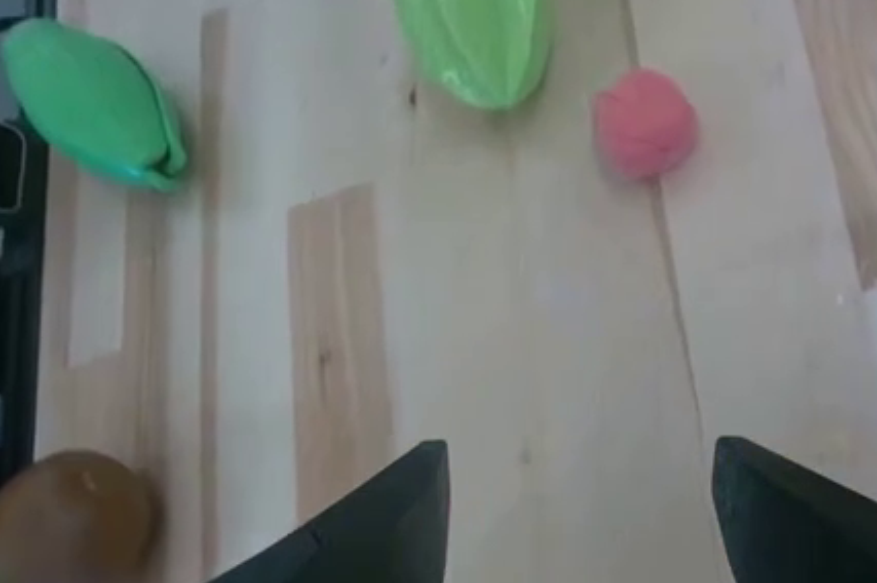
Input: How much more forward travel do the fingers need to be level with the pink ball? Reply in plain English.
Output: Measured along the approach axis, the fingertips are short of the pink ball by 8.6 cm.
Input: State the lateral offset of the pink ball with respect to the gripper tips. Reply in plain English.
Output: I need to move sideways to line up with the pink ball, and the move is 2.3 cm to the right.
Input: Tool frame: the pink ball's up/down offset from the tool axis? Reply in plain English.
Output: The gripper's vertical error to the pink ball, expressed in its own frame, is 4.9 cm up.
